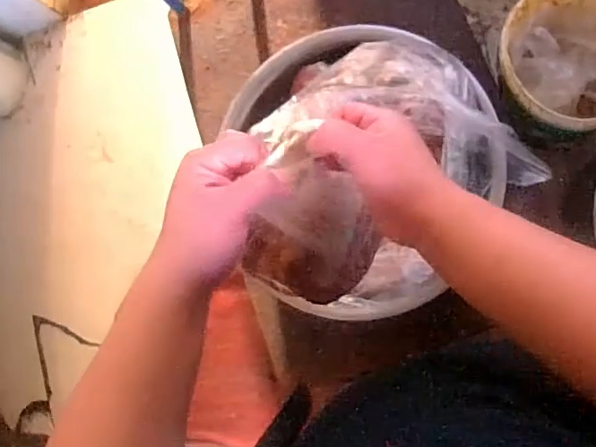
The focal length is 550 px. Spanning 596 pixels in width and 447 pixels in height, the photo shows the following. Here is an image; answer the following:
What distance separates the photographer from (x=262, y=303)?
1171 mm

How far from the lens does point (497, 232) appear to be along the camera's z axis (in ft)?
1.146

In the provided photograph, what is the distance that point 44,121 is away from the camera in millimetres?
1666

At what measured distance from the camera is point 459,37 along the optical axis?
1128mm

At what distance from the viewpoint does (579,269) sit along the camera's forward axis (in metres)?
0.318

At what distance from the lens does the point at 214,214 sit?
0.354 metres

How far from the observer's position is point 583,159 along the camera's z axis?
4.012 ft

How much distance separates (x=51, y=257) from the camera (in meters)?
1.681
